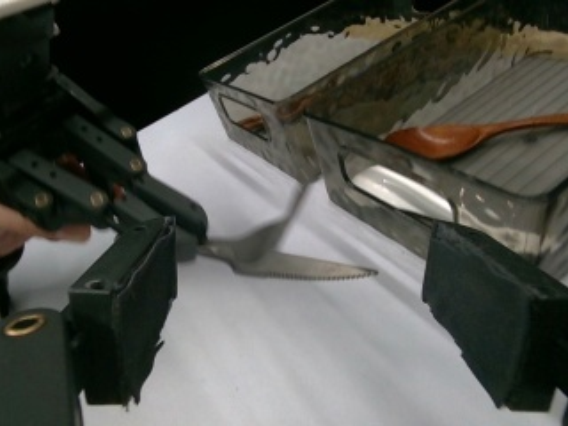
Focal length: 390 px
Along the camera's viewing axis, the knife @ (304, 265) is 25.4 cm out.
Along the camera's viewing axis, point (462, 304) is 8.6 cm out.
Along the camera's viewing axis, point (142, 343) is 7.1 cm out.
Along the camera's viewing axis, point (524, 306) is 6.7 cm out.
Along the camera's viewing axis, point (295, 32) is 41.7 cm out.
Along the camera's viewing axis, point (220, 23) is 79.9 cm out.
The distance from the camera to point (41, 315) is 6.2 cm.
